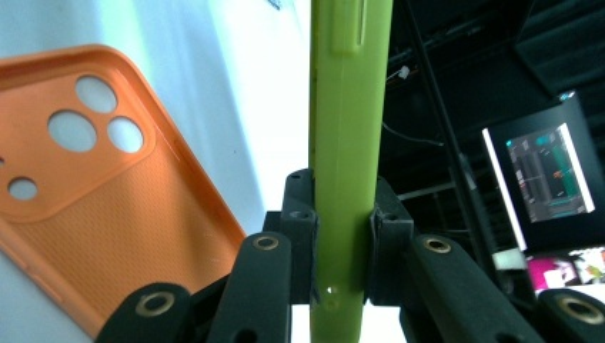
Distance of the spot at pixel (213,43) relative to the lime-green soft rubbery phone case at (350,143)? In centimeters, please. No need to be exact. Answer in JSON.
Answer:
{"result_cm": 18}
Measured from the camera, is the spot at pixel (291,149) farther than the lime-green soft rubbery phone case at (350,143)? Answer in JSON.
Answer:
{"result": true}
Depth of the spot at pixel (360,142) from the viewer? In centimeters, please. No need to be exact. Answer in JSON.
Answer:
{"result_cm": 7}
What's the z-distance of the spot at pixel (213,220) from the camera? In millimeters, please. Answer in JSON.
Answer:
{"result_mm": 161}
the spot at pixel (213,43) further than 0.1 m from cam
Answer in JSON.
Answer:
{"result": true}
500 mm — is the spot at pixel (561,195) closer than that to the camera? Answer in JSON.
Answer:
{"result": false}
